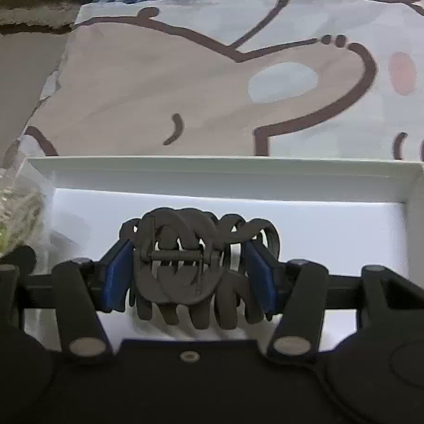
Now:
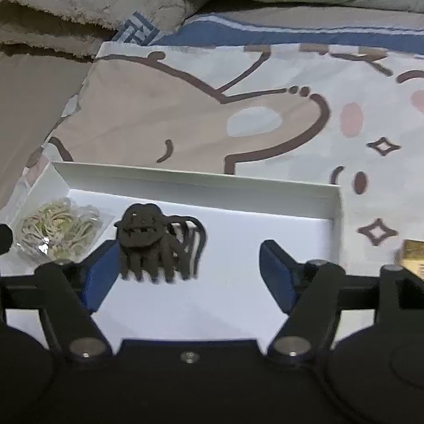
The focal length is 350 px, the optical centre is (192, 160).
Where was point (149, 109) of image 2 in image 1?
[145, 78]
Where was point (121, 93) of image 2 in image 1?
[109, 62]
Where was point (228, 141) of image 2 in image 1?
[254, 109]
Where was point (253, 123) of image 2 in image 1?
[282, 84]
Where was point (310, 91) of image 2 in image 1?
[347, 40]
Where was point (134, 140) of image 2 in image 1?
[131, 118]
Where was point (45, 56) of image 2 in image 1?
[18, 33]
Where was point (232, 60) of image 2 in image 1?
[243, 9]
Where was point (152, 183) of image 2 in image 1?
[163, 174]
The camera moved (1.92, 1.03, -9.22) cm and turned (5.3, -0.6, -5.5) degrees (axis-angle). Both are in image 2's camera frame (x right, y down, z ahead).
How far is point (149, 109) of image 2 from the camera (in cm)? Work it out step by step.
Same point in image 1: (145, 78)
Lens distortion: small
With the camera's turn undone = (145, 78) rotated by (-5.3, 0.6, 5.5) degrees = (156, 108)
Parallax in x = 156 - 149 = 7 px, too small to triangulate
Depth ≈ 46.4 cm
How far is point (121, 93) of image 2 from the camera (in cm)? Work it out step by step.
Same point in image 1: (109, 62)
Lens distortion: too large to triangulate
Depth ≈ 47.7 cm
